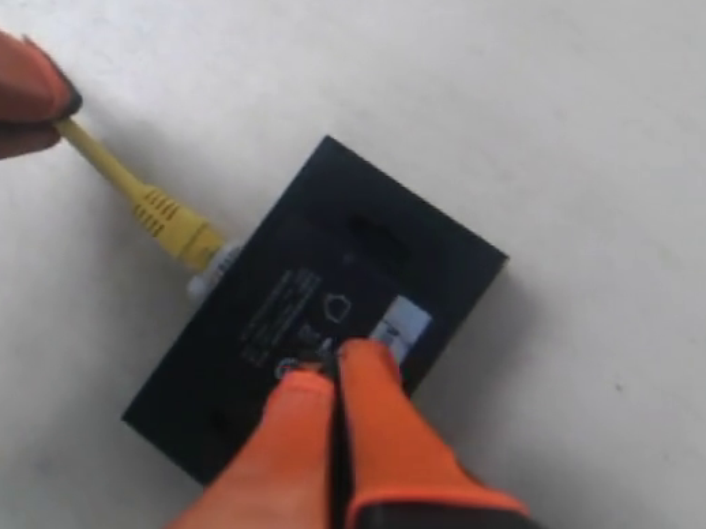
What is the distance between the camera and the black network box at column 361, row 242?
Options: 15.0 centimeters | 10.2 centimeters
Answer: 15.0 centimeters
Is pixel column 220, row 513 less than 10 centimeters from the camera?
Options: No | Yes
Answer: Yes
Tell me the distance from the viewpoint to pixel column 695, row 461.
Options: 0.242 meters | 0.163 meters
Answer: 0.163 meters
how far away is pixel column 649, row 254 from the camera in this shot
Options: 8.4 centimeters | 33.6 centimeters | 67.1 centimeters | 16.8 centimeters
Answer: 16.8 centimeters
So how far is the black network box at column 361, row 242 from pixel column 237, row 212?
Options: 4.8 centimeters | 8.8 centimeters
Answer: 4.8 centimeters
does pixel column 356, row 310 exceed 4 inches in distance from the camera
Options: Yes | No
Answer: Yes
